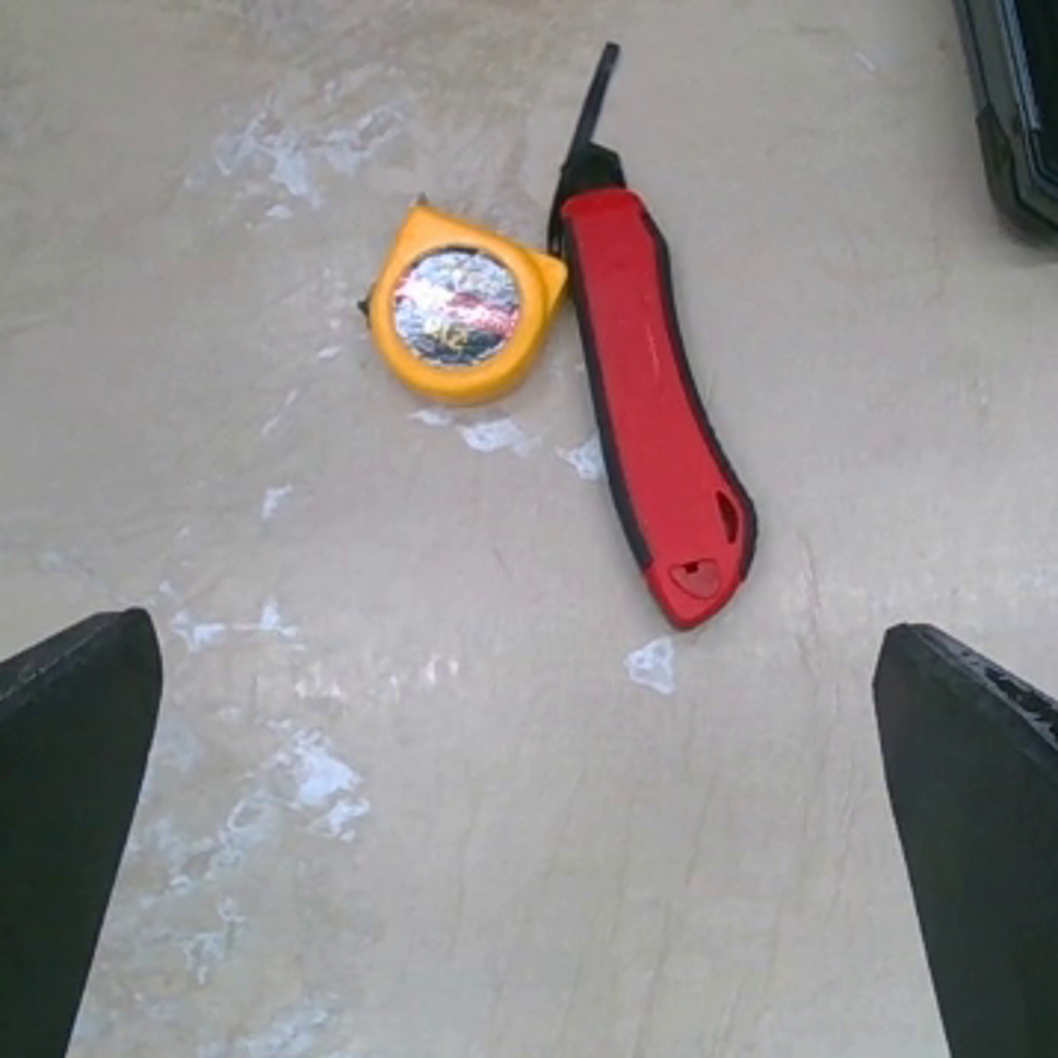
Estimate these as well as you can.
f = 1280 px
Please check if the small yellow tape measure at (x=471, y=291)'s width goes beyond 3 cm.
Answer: Yes
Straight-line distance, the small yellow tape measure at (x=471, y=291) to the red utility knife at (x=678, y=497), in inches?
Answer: 3.6 in
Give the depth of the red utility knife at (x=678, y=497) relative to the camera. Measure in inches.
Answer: 15.4 in
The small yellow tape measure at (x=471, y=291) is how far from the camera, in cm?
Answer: 40.6 cm
